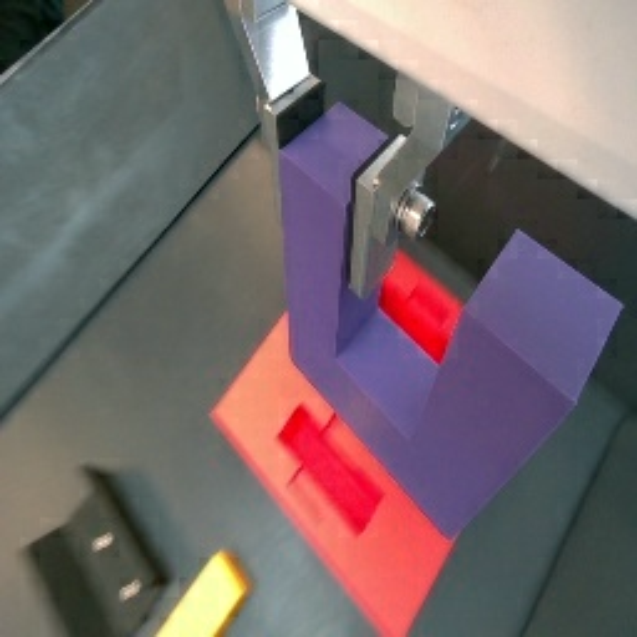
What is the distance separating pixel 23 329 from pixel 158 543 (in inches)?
10.33

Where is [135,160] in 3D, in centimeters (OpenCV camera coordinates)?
(-23.4, -15.7, 51.3)

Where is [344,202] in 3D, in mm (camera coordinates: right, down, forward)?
(10, -26, 118)

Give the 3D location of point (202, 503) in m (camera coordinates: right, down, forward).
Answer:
(-0.118, 0.151, 0.419)

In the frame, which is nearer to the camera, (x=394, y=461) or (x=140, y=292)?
(x=394, y=461)

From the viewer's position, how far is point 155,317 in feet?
1.637

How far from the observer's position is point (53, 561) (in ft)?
1.286

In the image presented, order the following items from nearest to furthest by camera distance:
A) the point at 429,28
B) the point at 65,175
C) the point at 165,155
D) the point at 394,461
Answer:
the point at 429,28 → the point at 394,461 → the point at 65,175 → the point at 165,155

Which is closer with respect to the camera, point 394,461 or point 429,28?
point 429,28

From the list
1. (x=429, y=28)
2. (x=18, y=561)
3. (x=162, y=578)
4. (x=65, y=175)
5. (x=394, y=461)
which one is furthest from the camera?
(x=65, y=175)

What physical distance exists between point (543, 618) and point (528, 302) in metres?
0.353

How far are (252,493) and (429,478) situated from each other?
299mm

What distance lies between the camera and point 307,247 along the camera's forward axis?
0.472 ft

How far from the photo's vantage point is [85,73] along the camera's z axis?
0.483 m

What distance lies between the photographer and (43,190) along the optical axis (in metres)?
0.471

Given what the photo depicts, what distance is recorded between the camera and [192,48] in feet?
1.754

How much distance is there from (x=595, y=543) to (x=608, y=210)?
0.740 feet

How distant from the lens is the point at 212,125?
554 mm

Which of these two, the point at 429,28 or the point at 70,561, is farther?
the point at 70,561

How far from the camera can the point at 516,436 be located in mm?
108

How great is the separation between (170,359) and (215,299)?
7.8 cm

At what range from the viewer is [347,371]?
169 mm

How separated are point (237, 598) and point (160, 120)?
0.451 meters
